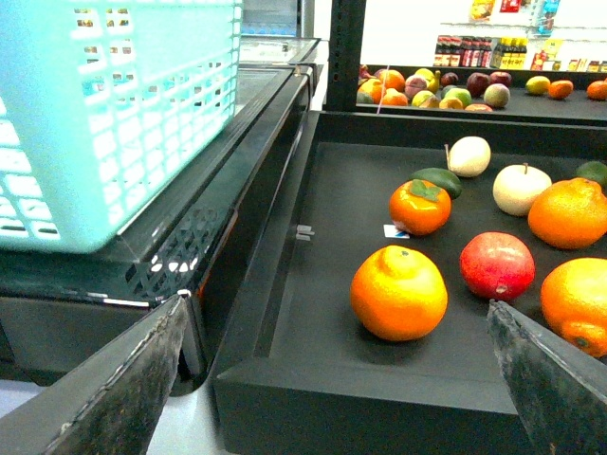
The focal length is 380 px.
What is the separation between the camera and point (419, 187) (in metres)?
0.569

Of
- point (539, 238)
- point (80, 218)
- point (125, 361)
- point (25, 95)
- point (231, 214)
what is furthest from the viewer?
point (539, 238)

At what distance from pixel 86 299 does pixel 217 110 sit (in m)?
0.243

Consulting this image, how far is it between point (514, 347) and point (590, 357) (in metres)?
0.015

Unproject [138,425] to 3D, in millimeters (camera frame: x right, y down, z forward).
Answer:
(-34, 41, 79)

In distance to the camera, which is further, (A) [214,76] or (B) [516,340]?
(A) [214,76]

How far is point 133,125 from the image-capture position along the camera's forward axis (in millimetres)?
218

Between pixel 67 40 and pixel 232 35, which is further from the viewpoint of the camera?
pixel 232 35

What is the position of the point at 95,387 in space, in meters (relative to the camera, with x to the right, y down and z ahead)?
(-0.037, 0.028, 0.067)

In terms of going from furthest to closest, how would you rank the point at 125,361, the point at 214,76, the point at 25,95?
the point at 214,76 > the point at 25,95 > the point at 125,361

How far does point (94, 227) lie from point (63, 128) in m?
0.051

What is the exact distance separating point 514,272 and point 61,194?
1.369 ft

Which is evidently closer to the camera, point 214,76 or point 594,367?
point 594,367

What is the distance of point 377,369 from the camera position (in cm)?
35.2

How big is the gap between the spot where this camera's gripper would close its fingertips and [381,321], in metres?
0.271

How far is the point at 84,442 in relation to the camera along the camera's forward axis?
0.062 meters

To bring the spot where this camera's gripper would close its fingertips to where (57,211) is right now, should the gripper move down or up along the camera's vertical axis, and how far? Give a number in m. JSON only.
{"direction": "up", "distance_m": 0.031}

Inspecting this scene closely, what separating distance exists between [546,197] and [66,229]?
1.986 ft

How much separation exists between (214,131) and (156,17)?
5.47 inches

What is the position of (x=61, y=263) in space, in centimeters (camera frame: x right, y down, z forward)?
(-12.2, 1.6, 18.9)

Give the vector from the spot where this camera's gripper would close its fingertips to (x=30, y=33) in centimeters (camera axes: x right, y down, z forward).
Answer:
(-11.0, -9.5, 3.8)

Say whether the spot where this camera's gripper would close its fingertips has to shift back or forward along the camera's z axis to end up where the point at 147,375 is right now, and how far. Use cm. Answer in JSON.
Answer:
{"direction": "back", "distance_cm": 2.2}

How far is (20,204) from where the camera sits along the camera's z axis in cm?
17.7

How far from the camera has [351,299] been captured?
1.273 ft

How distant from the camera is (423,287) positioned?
1.158 ft

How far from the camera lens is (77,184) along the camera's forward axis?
17.6cm

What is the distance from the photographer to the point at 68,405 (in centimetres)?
6.3
